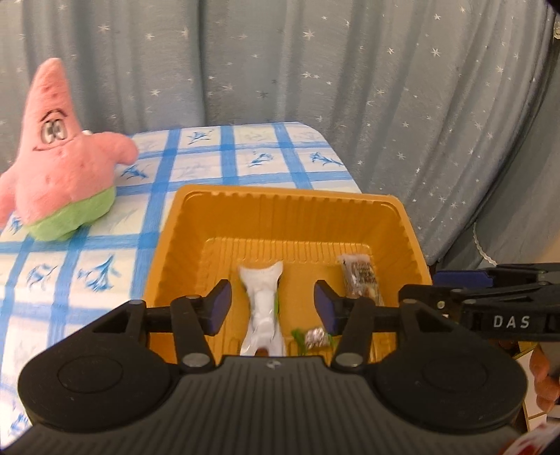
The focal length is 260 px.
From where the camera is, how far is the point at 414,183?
0.837 meters

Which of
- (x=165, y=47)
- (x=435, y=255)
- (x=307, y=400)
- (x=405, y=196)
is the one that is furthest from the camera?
(x=435, y=255)

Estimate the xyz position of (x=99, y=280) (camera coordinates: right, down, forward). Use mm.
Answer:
(-216, 74, 268)

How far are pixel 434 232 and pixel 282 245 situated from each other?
1111 mm

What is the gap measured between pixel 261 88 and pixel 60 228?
0.531 metres

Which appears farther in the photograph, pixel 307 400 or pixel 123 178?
pixel 123 178

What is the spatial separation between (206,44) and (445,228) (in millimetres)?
1235

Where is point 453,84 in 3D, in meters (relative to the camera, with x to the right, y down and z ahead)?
(0.543, -0.413, 0.567)

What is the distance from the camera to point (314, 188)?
41.9 cm

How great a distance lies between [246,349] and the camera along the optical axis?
218 millimetres

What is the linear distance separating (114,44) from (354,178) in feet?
2.729

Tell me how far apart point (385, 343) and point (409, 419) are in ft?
0.792

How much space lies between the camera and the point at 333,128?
0.705 meters

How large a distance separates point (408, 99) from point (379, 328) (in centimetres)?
79.4

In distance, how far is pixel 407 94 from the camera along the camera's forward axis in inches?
25.47

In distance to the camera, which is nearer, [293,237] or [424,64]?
[293,237]

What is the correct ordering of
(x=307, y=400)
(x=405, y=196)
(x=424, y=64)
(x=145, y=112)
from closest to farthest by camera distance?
(x=307, y=400) → (x=145, y=112) → (x=424, y=64) → (x=405, y=196)

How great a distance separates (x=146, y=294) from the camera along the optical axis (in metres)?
0.201

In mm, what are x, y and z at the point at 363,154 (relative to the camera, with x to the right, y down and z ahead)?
(292, -217, 794)

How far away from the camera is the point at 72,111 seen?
0.259 m

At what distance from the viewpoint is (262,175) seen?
434 millimetres

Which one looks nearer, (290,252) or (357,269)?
(357,269)

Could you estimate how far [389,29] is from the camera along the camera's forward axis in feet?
1.634
